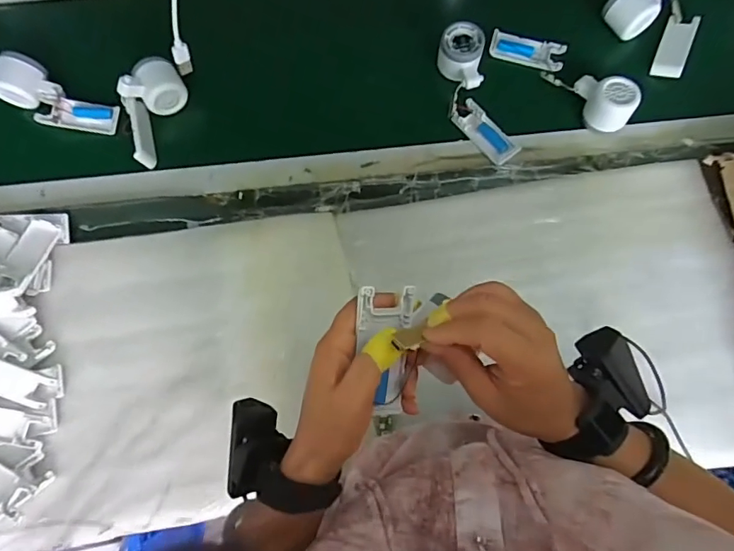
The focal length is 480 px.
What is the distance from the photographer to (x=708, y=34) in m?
0.782

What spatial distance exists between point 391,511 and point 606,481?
0.131 meters

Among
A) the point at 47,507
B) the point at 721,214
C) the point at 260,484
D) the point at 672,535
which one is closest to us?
the point at 672,535

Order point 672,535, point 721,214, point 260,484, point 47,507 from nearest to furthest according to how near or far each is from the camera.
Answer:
point 672,535, point 260,484, point 47,507, point 721,214

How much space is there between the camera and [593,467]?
30.5 centimetres

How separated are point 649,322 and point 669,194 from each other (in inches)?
6.62

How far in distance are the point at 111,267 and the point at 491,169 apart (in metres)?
0.509

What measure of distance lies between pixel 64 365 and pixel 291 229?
1.057 feet

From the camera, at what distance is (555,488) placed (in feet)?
0.946

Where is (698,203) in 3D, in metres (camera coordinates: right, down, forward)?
(0.429, -0.093, 0.614)

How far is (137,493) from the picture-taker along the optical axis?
561 millimetres

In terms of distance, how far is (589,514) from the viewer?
0.881 ft

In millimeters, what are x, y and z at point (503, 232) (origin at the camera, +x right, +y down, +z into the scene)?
(179, -56, 626)

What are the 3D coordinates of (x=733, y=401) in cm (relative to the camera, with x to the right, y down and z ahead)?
(43.9, 15.0, 56.6)

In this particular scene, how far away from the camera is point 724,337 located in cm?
56.9

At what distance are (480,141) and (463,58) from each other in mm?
112

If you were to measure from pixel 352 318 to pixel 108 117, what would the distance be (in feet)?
1.790

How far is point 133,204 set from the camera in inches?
25.14

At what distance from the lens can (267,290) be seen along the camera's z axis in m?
0.610

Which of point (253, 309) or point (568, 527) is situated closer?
point (568, 527)

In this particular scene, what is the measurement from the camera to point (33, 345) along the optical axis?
0.589 m

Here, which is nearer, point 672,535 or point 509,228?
point 672,535

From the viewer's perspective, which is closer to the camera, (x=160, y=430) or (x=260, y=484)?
(x=260, y=484)
